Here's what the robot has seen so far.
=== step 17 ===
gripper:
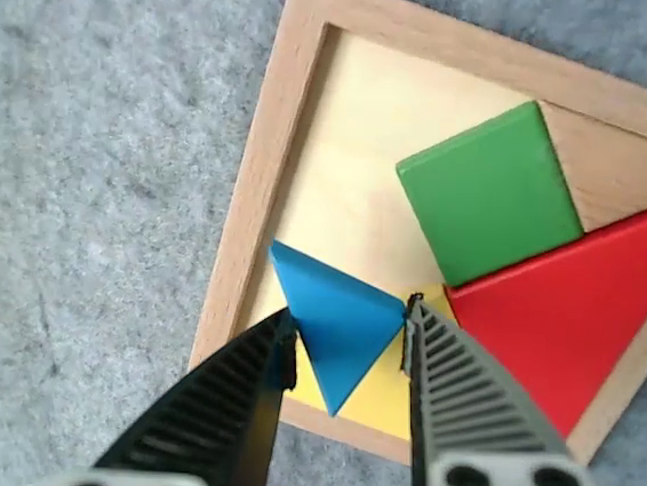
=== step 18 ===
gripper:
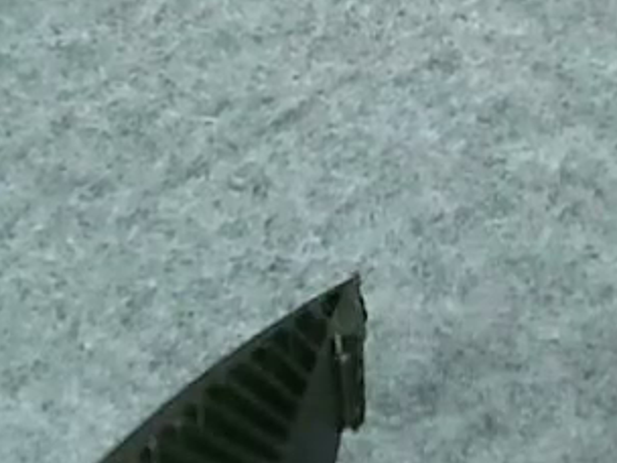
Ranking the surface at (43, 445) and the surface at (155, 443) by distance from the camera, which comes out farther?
The surface at (43, 445), it's more distant.
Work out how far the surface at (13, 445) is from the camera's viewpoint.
The surface at (13, 445) sits about 15.7 cm away.
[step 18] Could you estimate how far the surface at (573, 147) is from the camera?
The camera is 13.0 cm from the surface at (573, 147).
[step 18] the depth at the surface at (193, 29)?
13.8 cm, roughly.
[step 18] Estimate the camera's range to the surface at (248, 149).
14.0 cm from the camera.
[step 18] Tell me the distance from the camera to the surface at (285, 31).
The camera is 13.5 cm from the surface at (285, 31).
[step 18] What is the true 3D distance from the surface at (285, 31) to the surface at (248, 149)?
1.9 cm
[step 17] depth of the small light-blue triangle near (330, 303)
11.8 cm.
